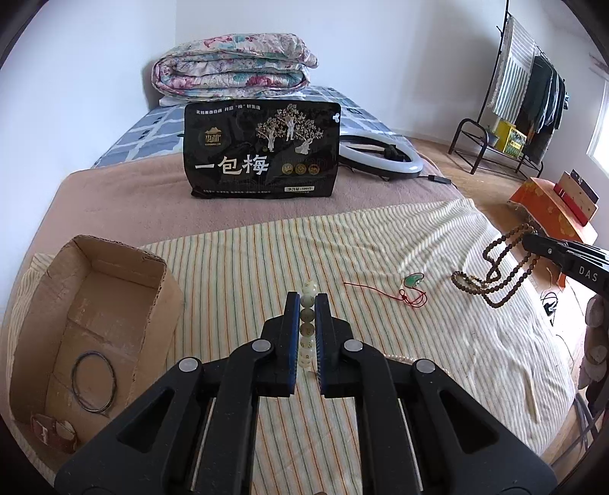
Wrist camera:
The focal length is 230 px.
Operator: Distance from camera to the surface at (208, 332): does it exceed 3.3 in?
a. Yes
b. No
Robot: a.
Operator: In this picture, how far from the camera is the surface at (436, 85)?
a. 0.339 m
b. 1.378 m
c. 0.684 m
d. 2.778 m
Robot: b.
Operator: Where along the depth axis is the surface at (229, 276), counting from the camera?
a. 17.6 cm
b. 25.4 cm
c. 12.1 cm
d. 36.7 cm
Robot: b.
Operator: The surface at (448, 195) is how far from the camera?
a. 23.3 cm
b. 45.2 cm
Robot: b.
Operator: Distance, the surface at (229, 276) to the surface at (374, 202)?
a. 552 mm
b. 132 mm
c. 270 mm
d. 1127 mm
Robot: c.
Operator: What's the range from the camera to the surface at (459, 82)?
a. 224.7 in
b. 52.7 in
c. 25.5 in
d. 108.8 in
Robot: b.
